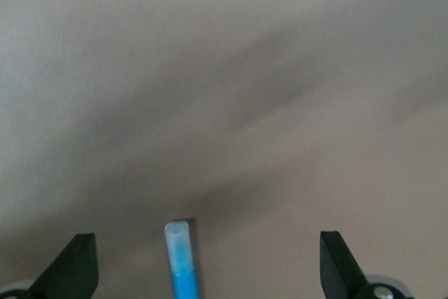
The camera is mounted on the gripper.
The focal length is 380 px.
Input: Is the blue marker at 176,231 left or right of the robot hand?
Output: left
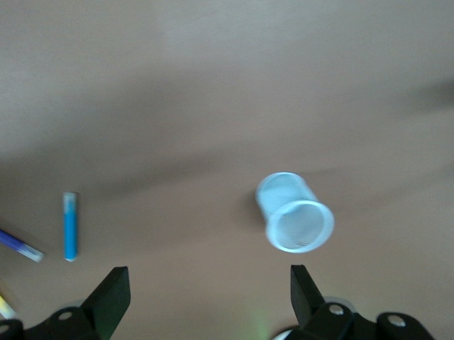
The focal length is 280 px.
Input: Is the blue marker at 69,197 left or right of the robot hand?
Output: left
